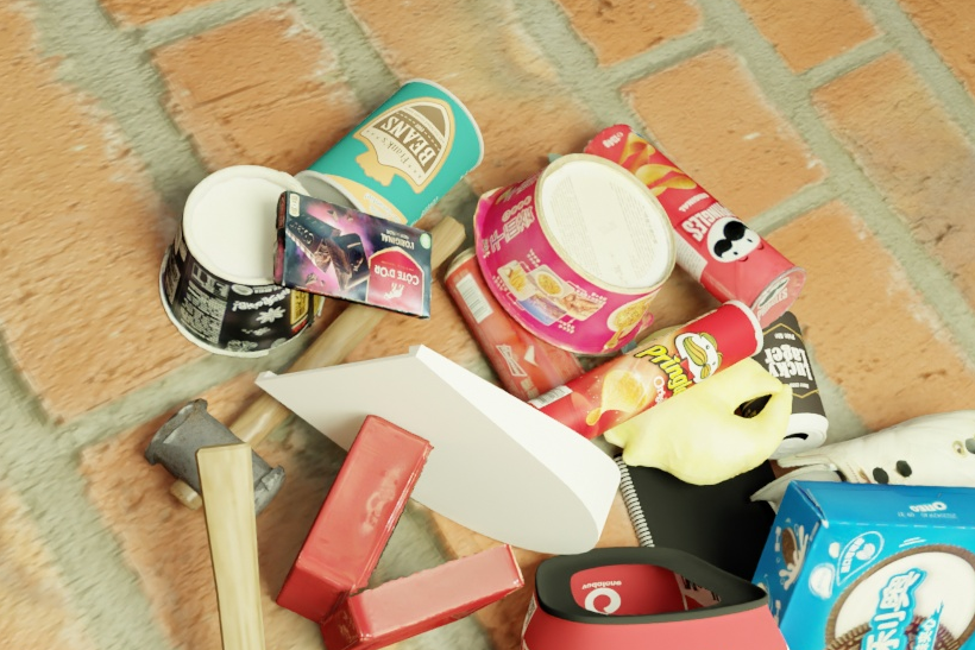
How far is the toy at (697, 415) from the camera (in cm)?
95.1
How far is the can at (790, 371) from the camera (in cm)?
99.3
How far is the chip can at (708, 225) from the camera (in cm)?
100.3
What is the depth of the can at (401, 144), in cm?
95.1
